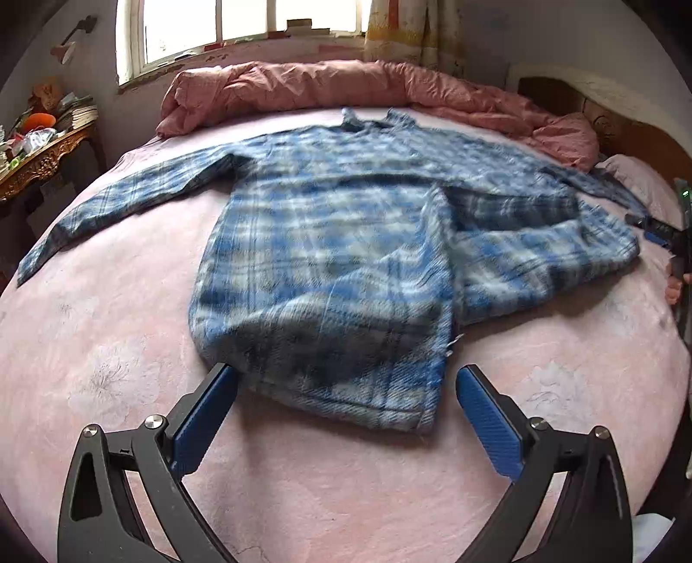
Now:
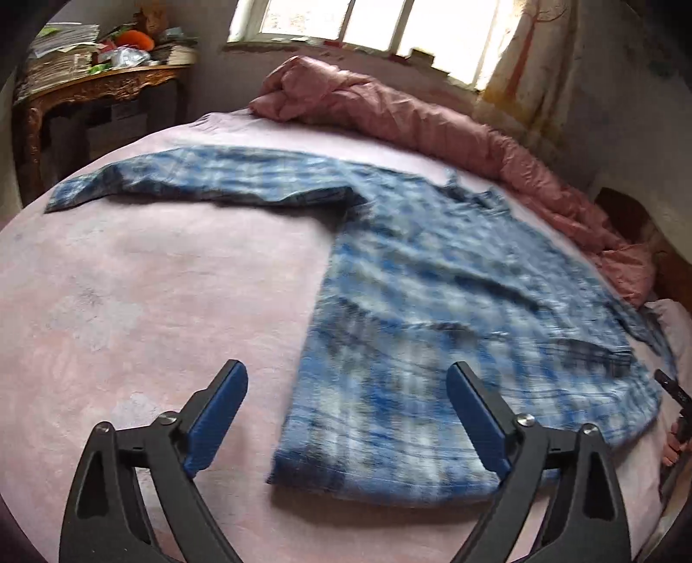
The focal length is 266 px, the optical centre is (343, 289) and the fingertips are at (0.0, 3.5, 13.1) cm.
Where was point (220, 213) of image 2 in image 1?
[141, 217]
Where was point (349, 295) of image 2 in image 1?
[233, 224]
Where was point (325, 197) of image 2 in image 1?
[216, 170]
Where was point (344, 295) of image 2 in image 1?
[228, 225]
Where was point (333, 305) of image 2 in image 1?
[219, 234]
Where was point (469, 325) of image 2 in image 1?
[354, 212]
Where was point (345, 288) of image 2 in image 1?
[231, 221]
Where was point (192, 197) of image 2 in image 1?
[119, 217]
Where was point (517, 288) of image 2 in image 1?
[414, 173]
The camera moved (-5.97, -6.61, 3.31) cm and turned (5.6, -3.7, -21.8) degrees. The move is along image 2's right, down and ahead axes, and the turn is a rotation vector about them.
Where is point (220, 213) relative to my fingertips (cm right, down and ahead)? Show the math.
In image 1: (141, 217)
Lens distortion: too large to triangulate
Depth ≈ 23.1 cm
Right of the camera ≈ -11.9 cm
Down from the camera ≈ -7.4 cm
Offset = (right, down, depth) - fingertips = (-11.9, -7.4, 23.1) - (0.0, 3.5, 13.1) = (-11.9, -10.9, 10.0) cm
Would closing now pinch that exact spot? no
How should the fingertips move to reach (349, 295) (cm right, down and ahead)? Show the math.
In image 1: (233, 224)
Lens distortion: too large to triangulate
Depth ≈ 18.1 cm
Right of the camera = (x - centre x) × depth / focal length = (349 - 343) × 18.1 / 266 = 0.4 cm
Down from the camera = (y - centre y) × depth / focal length = (295 - 289) × 18.1 / 266 = 0.4 cm
Offset = (right, down, depth) - fingertips = (0.4, 0.4, 18.1) - (0.0, 3.5, 13.1) = (0.4, -3.1, 5.0) cm
Would closing now pinch that exact spot? no
